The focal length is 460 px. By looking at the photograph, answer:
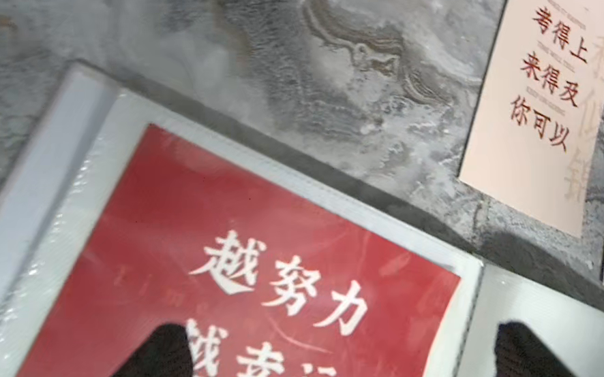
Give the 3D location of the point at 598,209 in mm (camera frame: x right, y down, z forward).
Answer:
(180, 12, 267)

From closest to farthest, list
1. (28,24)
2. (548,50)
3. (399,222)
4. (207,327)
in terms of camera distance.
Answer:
(28,24), (207,327), (399,222), (548,50)

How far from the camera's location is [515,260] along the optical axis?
24.2 centimetres

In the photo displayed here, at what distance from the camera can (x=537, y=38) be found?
23.5 cm

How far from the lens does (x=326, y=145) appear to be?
0.634 feet

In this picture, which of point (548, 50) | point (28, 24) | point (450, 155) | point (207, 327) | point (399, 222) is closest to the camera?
point (28, 24)

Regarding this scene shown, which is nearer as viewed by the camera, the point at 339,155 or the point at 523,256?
the point at 339,155

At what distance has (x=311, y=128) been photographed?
0.190 metres

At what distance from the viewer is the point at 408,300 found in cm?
20.1

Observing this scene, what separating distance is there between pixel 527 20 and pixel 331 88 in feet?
0.418

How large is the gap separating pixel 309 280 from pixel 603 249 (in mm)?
198

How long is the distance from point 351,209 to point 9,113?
0.121 m

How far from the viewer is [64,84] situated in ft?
0.504

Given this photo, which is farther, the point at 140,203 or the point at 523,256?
the point at 523,256

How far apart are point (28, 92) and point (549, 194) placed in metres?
0.246

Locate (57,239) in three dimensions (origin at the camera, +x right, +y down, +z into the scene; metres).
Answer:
(-0.074, 0.013, 0.154)

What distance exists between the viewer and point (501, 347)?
0.320 ft

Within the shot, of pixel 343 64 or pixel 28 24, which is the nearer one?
pixel 28 24

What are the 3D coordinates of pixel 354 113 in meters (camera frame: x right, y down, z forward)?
(0.024, -0.031, 0.197)

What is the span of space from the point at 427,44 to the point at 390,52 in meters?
0.022

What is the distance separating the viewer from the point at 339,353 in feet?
0.634

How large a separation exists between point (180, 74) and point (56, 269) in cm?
6.9

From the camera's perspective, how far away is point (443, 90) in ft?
0.701
